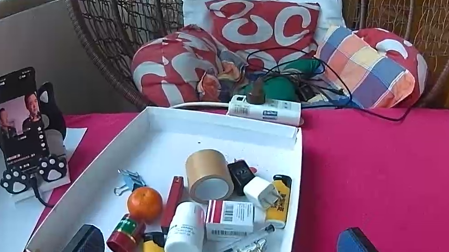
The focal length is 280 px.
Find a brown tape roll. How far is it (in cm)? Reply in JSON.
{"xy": [207, 172], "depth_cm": 31.1}
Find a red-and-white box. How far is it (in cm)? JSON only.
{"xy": [229, 220], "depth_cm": 27.7}
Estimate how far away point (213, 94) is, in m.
0.560
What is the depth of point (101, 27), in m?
0.551
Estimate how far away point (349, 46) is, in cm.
65.0
